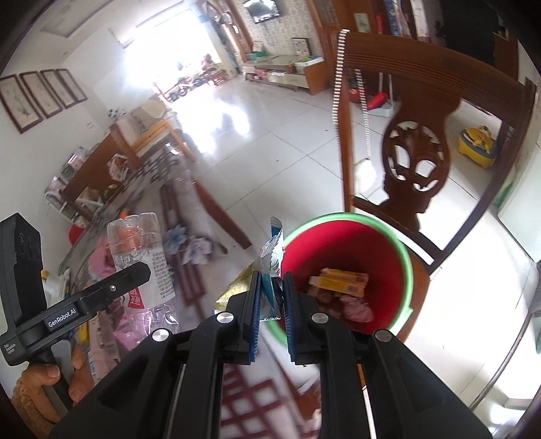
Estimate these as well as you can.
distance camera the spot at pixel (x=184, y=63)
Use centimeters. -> 365.7 centimeters
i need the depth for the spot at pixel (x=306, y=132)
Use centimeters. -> 166.4 centimeters
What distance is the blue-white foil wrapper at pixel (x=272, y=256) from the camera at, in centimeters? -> 11.9 centimeters
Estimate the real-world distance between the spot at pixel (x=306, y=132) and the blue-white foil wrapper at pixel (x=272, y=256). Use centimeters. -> 179.0 centimeters
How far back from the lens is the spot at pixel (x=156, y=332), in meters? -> 0.065 meters
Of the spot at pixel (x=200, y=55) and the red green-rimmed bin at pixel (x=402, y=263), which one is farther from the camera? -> the spot at pixel (x=200, y=55)
